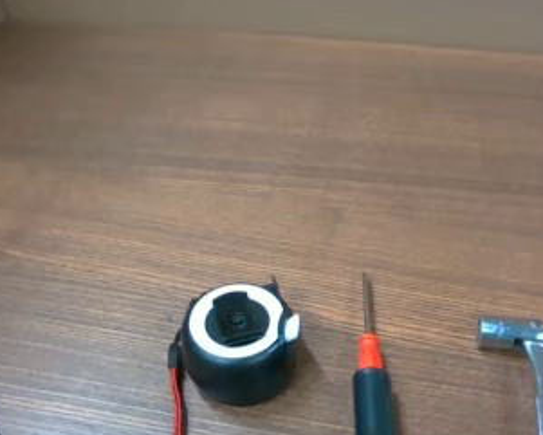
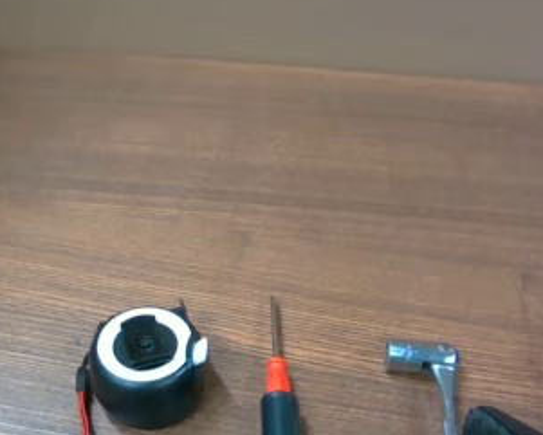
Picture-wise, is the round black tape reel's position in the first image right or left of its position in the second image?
Right
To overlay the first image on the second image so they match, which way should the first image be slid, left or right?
Left
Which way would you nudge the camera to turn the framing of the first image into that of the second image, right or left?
Right
